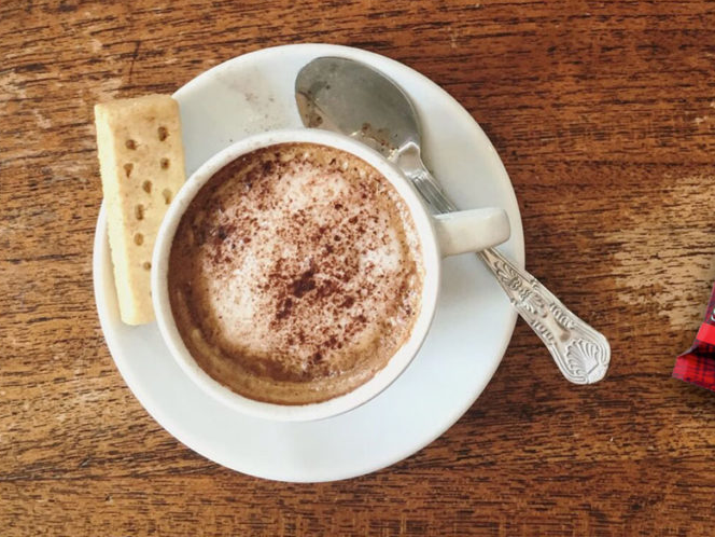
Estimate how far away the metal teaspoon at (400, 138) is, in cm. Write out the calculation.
Edges: (306, 64), (610, 358)
Physical size across the line of sight ≈ 15.0 cm
Apparent size = √((610 - 306)² + (358 - 64)²) = 423 px
Focal length ≈ 790 px
Depth = focal length × physical size / apparent size = 790 × 15.0 / 423 = 28.0 cm
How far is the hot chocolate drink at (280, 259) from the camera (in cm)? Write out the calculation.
Edges: (294, 143), (294, 405)
Physical size across the line of sight ≈ 8.5 cm
Apparent size = 405 - 143 = 262 px
Depth = focal length × physical size / apparent size = 790 × 8.5 / 262 = 25.6 cm
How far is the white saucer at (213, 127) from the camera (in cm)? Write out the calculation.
Edges: (309, 43), (309, 484)
Physical size across the line of sight ≈ 15.8 cm
Apparent size = 484 - 43 = 441 px
Depth = focal length × physical size / apparent size = 790 × 15.8 / 441 = 28.3 cm
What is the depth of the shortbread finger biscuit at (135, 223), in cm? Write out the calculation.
Edges: (125, 99), (149, 323)
Physical size across the line of sight ≈ 7.9 cm
Apparent size = √((149 - 125)² + (323 - 99)²) = 225 px
Depth = focal length × physical size / apparent size = 790 × 7.9 / 225 = 27.7 cm
